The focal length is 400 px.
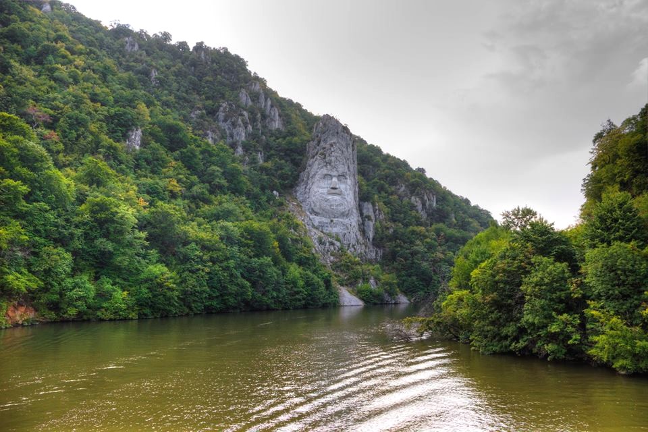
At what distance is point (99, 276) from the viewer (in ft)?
128

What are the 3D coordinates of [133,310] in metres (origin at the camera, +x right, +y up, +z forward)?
(-18.60, -9.29, 39.38)

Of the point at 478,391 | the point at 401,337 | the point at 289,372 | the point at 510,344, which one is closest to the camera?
the point at 478,391

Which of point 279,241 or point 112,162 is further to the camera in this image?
point 279,241

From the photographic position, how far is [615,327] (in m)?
15.3

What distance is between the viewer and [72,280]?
3353 cm

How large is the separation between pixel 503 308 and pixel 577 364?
4340mm

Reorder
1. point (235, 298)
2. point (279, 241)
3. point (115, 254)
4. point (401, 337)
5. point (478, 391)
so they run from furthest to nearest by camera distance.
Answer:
point (279, 241) → point (235, 298) → point (115, 254) → point (401, 337) → point (478, 391)

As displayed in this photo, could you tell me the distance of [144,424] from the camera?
33.0 feet

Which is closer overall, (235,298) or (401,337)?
(401,337)

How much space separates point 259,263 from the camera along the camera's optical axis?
193ft

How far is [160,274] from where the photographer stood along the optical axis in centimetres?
4184

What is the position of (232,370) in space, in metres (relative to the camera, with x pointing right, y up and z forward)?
(-3.82, -6.47, 16.80)

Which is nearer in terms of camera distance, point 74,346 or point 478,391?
point 478,391

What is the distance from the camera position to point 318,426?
1029 centimetres

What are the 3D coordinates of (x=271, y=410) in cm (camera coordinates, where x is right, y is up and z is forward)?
(-149, -554, 1145)

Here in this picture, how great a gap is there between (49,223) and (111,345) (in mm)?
18021

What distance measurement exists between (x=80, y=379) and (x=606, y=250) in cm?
2126

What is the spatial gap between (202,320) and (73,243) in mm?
13421

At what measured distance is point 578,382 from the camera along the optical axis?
14.9 m

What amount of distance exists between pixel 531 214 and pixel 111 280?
39190 millimetres

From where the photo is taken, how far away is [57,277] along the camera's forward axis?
32500 mm

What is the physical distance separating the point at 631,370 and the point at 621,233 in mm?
5819
